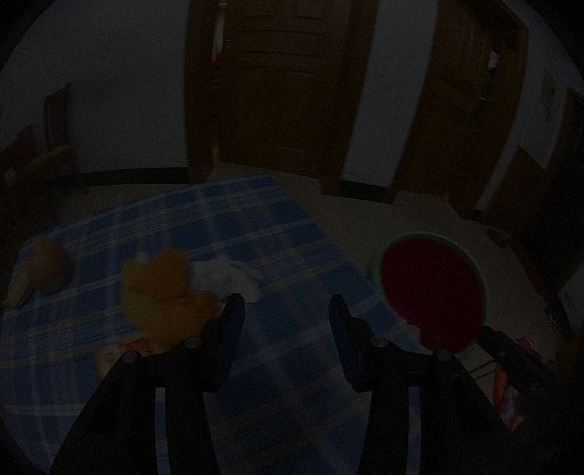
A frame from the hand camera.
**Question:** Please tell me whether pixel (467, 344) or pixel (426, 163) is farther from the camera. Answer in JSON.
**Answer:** {"estimate": "pixel (426, 163)"}

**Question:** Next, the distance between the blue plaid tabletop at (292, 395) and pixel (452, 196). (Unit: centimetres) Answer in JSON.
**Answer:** {"estimate_cm": 226.3}

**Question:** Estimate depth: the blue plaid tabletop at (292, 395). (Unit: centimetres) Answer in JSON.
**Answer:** {"estimate_cm": 16.0}

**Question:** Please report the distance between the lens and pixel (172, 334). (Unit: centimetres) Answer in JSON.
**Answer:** {"estimate_cm": 12.1}

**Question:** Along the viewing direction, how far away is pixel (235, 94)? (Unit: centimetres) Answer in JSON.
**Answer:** {"estimate_cm": 125.0}

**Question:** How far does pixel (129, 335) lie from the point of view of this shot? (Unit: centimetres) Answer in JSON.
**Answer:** {"estimate_cm": 16.9}

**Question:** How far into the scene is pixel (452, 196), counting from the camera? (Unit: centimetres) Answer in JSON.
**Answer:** {"estimate_cm": 169.9}

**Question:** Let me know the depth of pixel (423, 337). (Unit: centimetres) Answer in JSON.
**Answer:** {"estimate_cm": 42.9}

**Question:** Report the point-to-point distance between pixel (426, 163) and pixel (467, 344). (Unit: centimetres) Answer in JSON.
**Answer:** {"estimate_cm": 174.8}

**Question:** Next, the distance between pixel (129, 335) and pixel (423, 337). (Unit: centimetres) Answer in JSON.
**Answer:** {"estimate_cm": 56.1}

